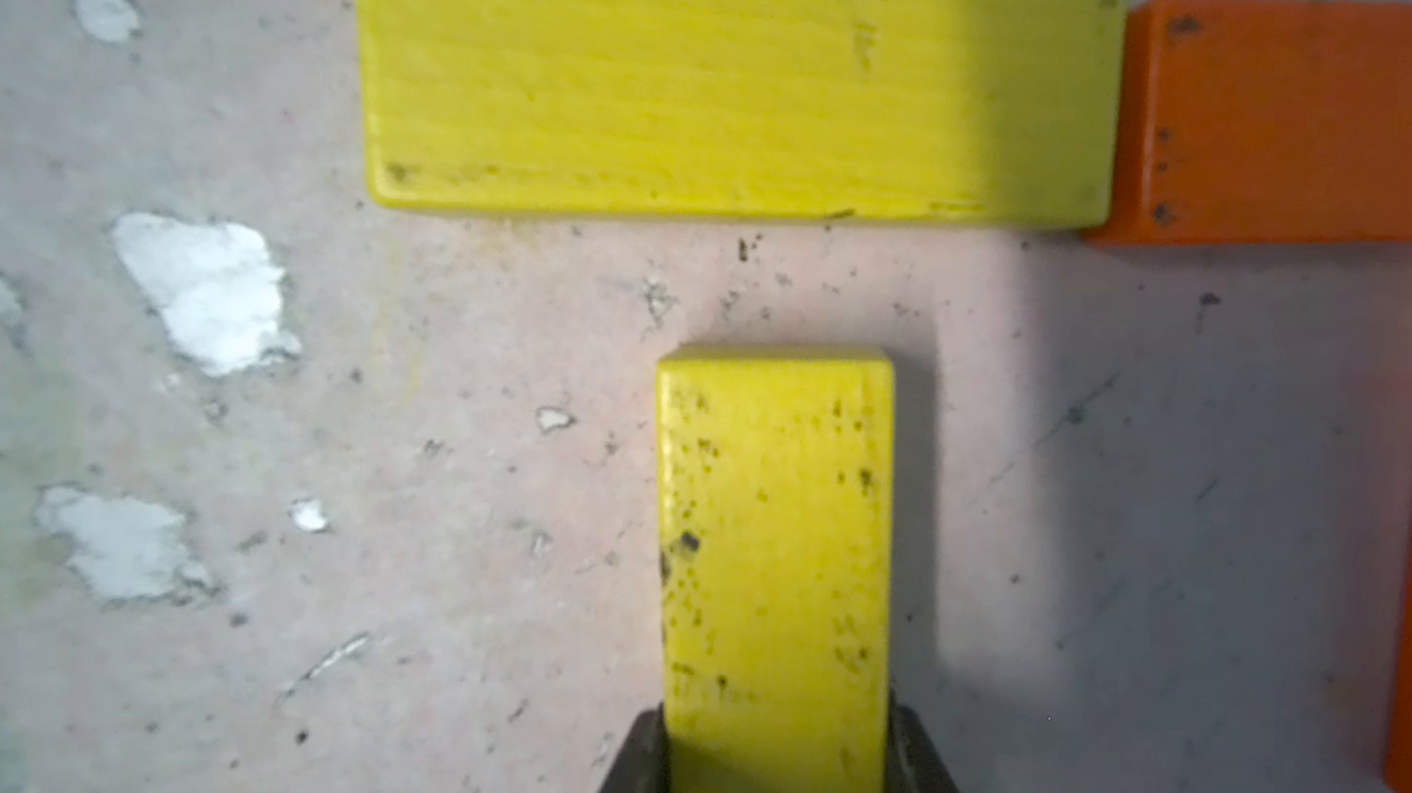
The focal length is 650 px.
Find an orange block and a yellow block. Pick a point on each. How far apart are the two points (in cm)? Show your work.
Orange block: pixel (1312, 118), depth ~ 8.6 cm
Yellow block: pixel (592, 70), depth ~ 7.6 cm
Gap across the image ~ 9.3 cm
Depth gap = 8.6 - 7.6 = 1.0 cm
Distance = sqrt(gap across the image**2 + depth gap**2) = sqrt(9.3**2 + 1.0**2) = 9.4 cm
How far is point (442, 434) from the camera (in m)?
0.093
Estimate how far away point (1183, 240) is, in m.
0.087
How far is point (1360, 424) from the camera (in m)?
0.110
